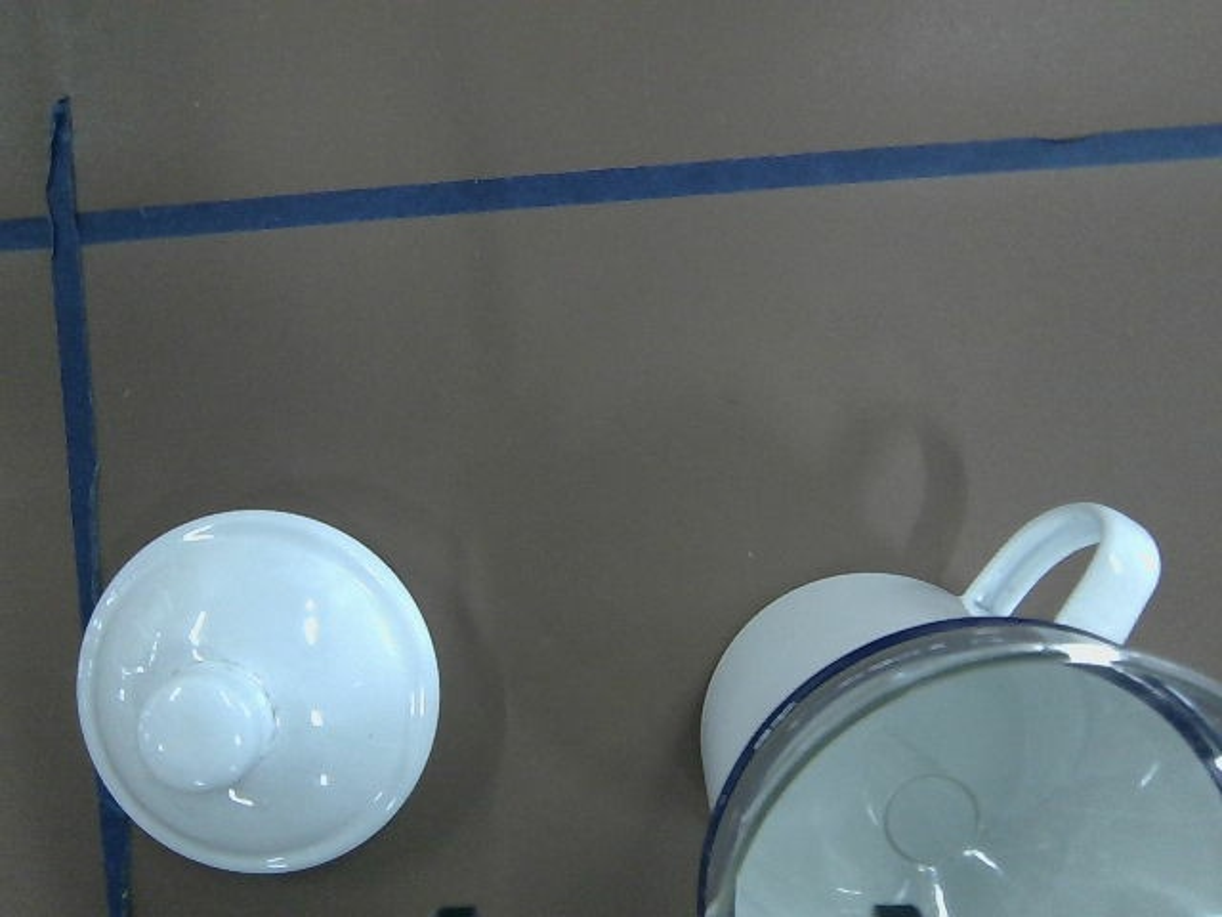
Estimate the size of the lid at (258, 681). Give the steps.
True size ≈ 10.4 cm
Opposite edges: (258, 511), (258, 872)
Size in pixels = 872 - 511 = 361 px
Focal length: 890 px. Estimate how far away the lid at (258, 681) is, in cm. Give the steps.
Distance = focal length * true size / size in pixels = 890 * 10.4 / 361 = 25.6 cm
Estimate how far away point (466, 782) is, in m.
0.270
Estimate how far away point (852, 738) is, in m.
0.171
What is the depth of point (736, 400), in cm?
26.2
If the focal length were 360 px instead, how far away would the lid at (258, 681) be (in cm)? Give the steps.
Distance = focal length * true size / size in pixels = 360 * 10.4 / 361 = 10.4 cm
